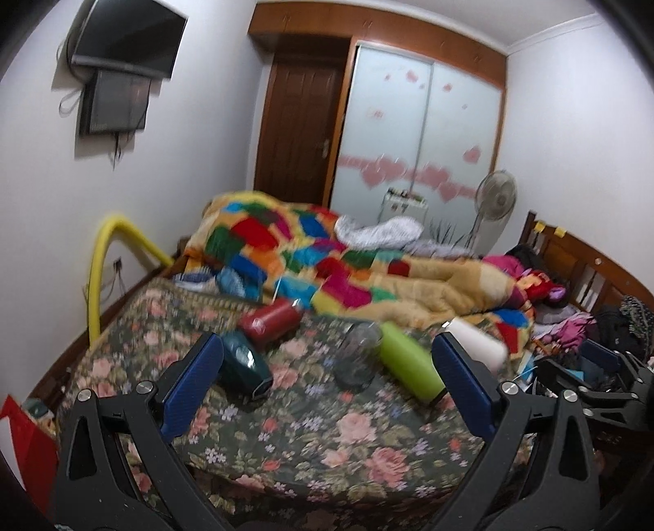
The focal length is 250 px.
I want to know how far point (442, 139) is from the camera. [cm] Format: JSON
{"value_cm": 191.0}

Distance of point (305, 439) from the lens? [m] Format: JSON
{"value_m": 0.273}

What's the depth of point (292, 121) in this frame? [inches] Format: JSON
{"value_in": 97.9}

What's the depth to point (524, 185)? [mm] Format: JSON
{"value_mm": 1480}

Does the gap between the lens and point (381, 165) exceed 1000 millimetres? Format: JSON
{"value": true}

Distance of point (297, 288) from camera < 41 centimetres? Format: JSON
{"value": false}

